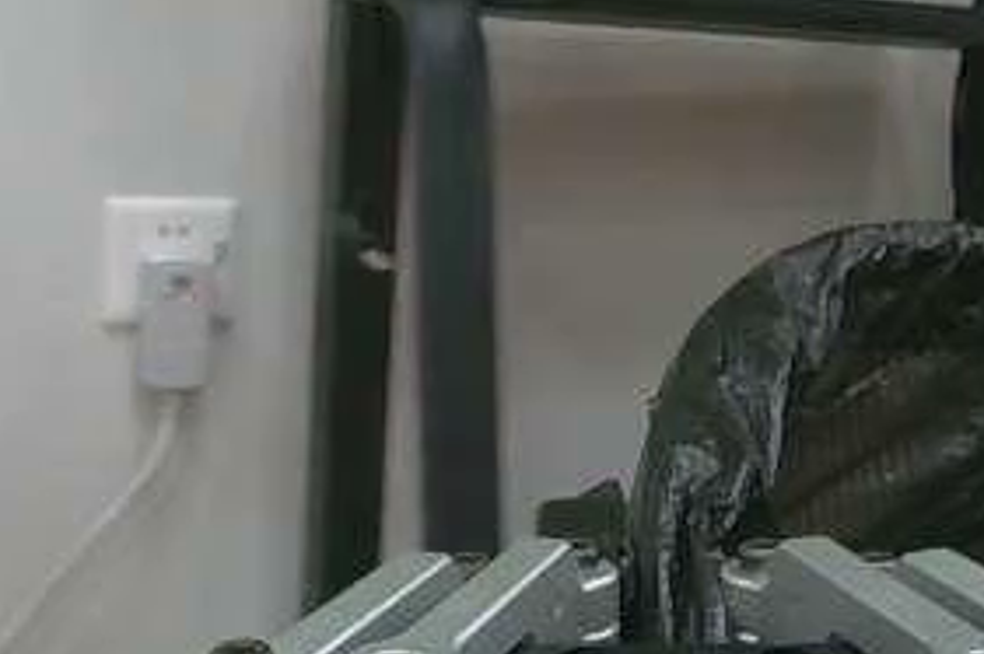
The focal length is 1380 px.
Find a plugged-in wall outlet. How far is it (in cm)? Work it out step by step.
Position in the image: (145, 225)
Endpoints: (103, 260), (222, 260)
Size in pixels = 222 - 103 = 119 px
Actual size ≈ 7.5 cm
Depth = focal length · actual size / size in pixels = 1380 · 7.5 / 119 = 87.0 cm
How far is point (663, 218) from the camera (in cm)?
107.6
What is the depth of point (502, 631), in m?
0.153
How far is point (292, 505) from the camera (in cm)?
97.3
